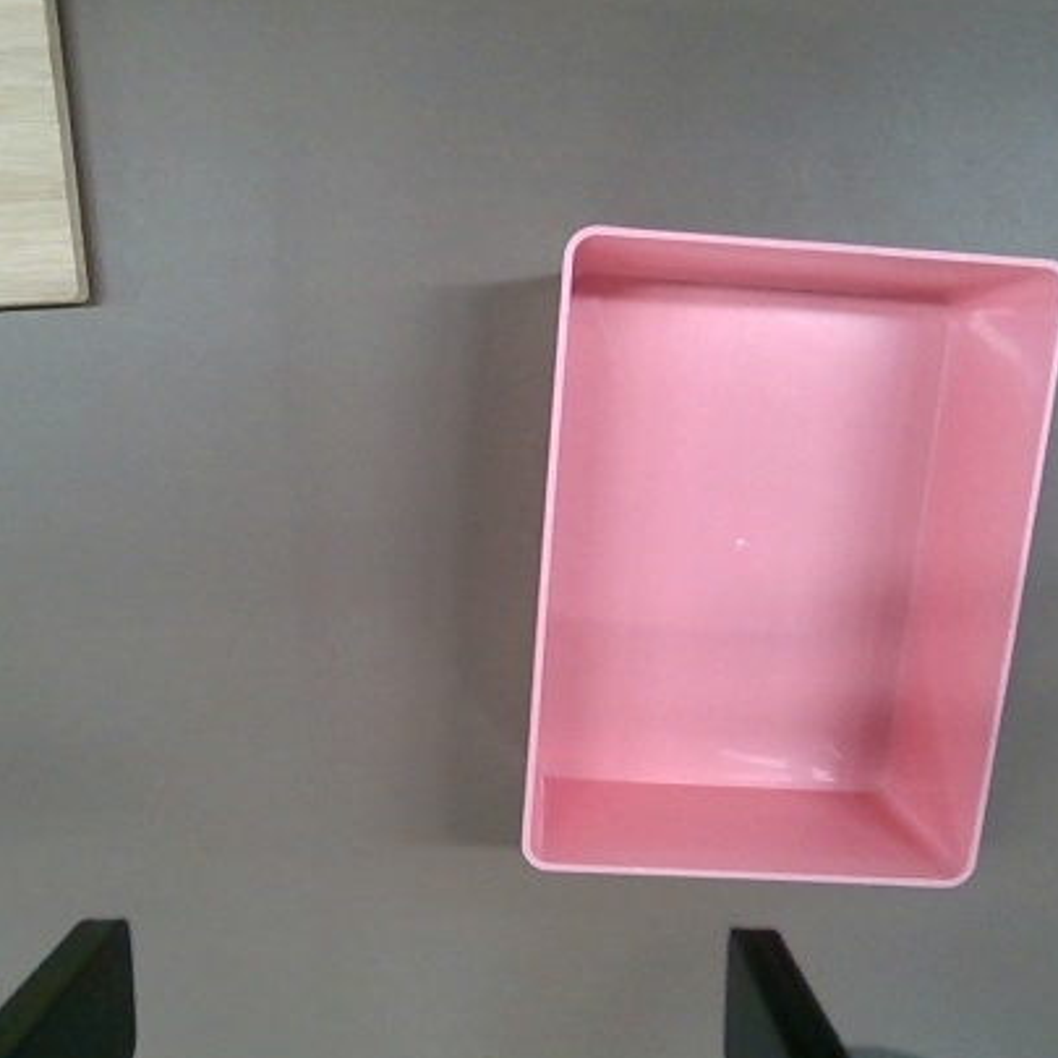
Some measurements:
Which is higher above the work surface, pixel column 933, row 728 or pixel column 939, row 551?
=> Pixel column 933, row 728
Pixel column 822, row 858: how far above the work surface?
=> ~3.2 inches
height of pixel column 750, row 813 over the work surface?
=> ~1.3 inches
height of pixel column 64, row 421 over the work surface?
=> ~0.0 inches
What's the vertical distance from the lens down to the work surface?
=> ~22.8 inches
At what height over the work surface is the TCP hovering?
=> ~17.0 inches
